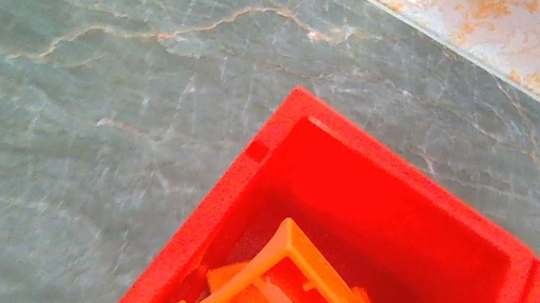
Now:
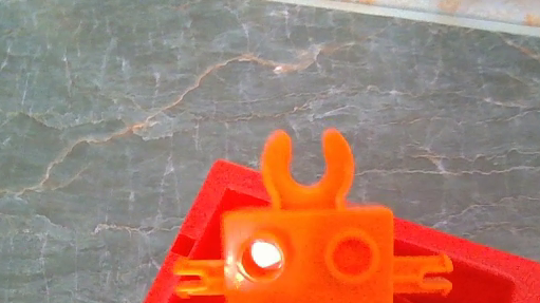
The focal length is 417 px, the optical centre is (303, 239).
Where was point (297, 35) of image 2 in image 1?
[334, 11]
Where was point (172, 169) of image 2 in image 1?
[193, 90]
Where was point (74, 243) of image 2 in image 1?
[71, 128]
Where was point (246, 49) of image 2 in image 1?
[286, 5]
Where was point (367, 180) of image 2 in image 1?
hidden
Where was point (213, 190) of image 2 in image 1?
[291, 112]
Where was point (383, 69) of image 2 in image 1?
[400, 70]
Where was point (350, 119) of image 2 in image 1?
[366, 102]
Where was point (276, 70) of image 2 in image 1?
[310, 35]
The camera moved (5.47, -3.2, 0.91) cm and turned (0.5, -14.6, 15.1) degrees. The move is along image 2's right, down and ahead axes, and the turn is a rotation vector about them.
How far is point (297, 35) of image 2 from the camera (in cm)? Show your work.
Same point in image 1: (334, 11)
Lens distortion: small
With the camera's turn undone = (334, 11) rotated by (-0.5, 14.6, -15.1) degrees = (380, -6)
Shift in x = 380 - 297 = 83 px
Pixels from centre = 380 - 303 = 77 px
Depth = (focal length * move right - pixels from centre * move ahead) / shift = (417 * 5.47 - 77 * 0.91) / 83 = (2280.99 - 70.07) / 83 = 2210.92 / 83 = 26.6 cm
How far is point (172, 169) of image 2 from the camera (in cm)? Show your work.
Same point in image 1: (193, 90)
Lens distortion: small
With the camera's turn undone = (193, 90) rotated by (-0.5, 14.6, -15.1) degrees = (268, 119)
Shift in x = 268 - 172 = 96 px
Pixels from centre = 268 - 303 = -35 px
Depth = (focal length * move right - pixels from centre * move ahead) / shift = (417 * 5.47 - (-35) * 0.91) / 96 = (2280.99 - (-31.85)) / 96 = 2312.84 / 96 = 24.1 cm
